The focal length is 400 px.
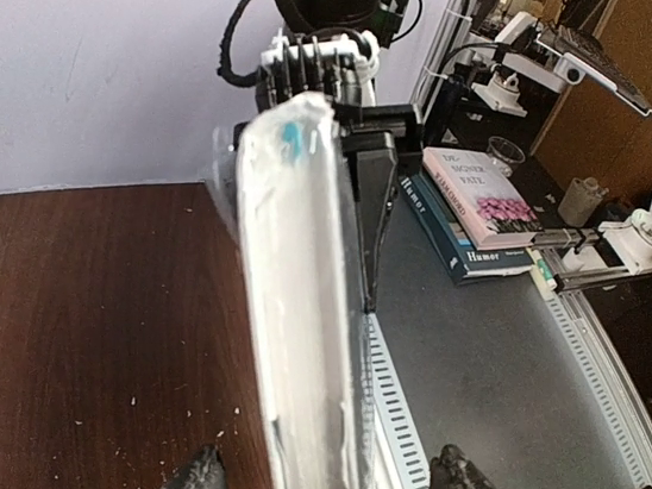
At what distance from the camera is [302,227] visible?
7.5 cm

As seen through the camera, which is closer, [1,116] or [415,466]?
[415,466]

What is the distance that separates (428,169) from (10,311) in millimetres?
698

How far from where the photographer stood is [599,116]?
82.80 inches

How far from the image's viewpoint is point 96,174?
2.091 ft

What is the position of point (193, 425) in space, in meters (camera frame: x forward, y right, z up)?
(0.381, -0.142, -0.192)

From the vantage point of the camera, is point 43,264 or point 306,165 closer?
point 306,165

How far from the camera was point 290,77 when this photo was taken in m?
0.124

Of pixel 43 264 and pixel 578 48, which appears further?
pixel 43 264

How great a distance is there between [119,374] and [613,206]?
2.652 metres

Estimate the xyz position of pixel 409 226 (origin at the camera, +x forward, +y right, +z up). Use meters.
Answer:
(0.672, 0.143, 0.031)

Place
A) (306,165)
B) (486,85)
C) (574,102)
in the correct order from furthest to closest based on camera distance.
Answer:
(574,102) > (486,85) > (306,165)

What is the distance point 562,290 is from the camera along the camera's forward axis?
642 millimetres

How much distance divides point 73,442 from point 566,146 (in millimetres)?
2982

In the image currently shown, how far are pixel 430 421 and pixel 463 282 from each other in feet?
0.788

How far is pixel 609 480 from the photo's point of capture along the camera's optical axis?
412 millimetres

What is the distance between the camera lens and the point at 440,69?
0.637 m

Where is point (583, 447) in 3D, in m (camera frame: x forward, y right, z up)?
(0.445, 0.374, -0.290)

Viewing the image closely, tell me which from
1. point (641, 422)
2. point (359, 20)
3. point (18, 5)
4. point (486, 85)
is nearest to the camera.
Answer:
point (359, 20)

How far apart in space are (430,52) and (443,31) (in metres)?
0.046

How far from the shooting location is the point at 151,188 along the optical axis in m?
0.607

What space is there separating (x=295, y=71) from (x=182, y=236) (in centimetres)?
47.8

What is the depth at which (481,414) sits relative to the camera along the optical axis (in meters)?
0.459
